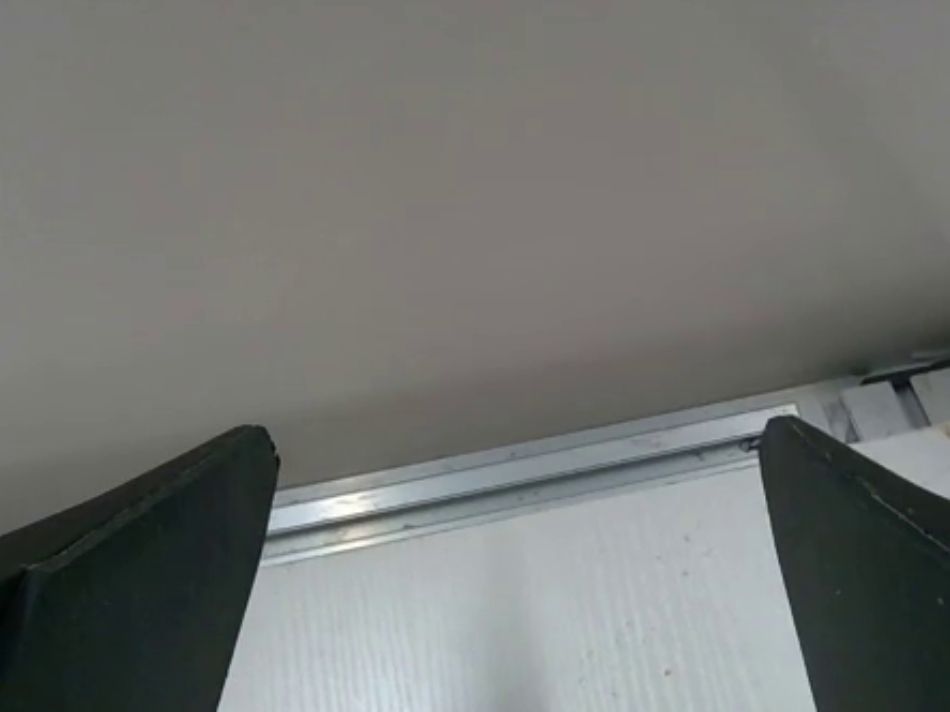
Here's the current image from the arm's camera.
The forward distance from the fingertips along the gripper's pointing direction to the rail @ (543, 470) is 7.6 cm.
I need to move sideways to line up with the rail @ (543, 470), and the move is 0.5 cm right.
